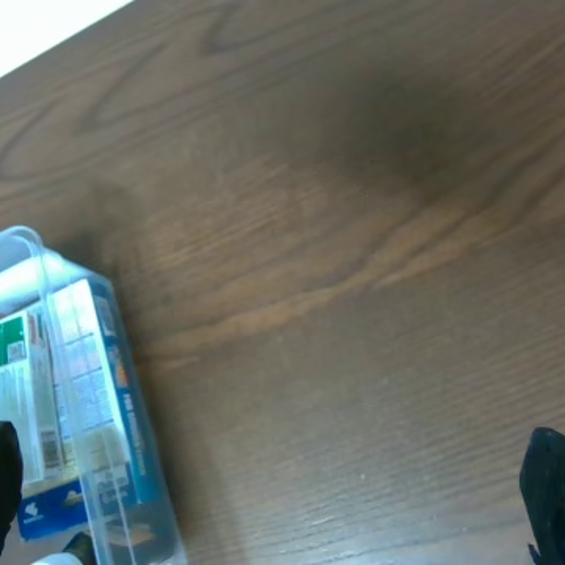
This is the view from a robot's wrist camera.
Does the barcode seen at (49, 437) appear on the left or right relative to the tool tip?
Left
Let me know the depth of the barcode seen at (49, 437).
35.6 centimeters
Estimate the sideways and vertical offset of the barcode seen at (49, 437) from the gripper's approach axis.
Left 15.6 centimeters / down 17.7 centimeters
